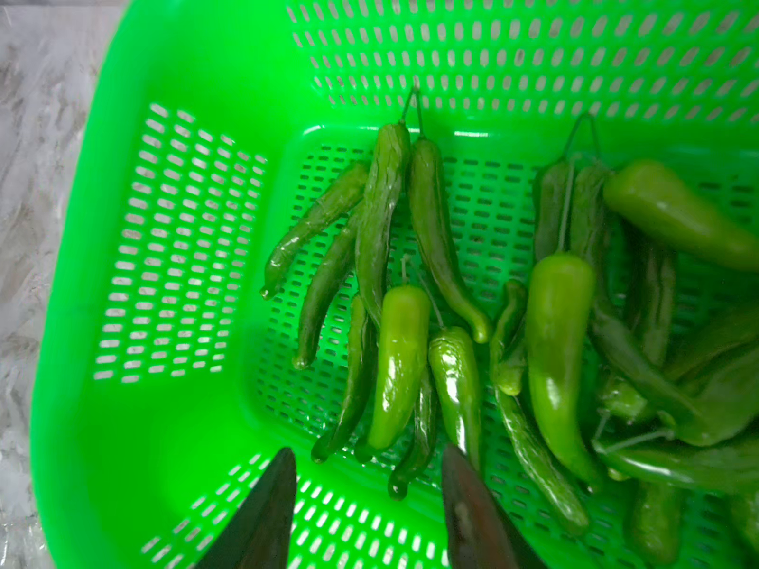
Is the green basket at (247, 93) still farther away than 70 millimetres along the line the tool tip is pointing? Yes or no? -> Yes.
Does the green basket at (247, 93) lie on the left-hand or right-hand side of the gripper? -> left
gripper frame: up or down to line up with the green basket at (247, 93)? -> Up.
